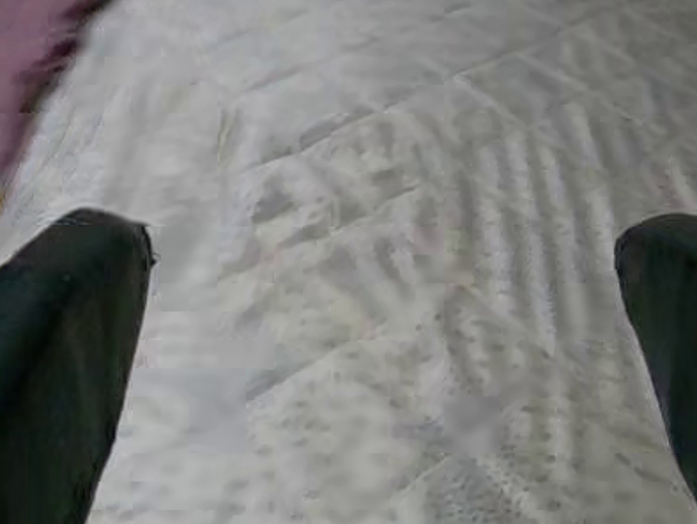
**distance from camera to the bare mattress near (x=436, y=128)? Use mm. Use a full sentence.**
The distance between the lens and the bare mattress near (x=436, y=128) is 655 mm.

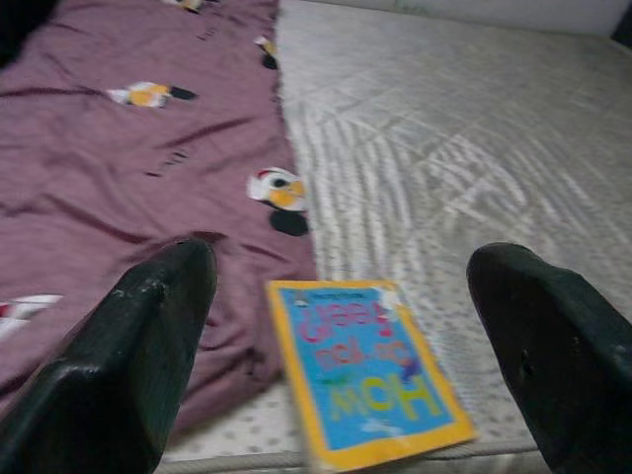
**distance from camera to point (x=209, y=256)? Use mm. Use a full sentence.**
The distance between the lens and point (x=209, y=256) is 101 mm.

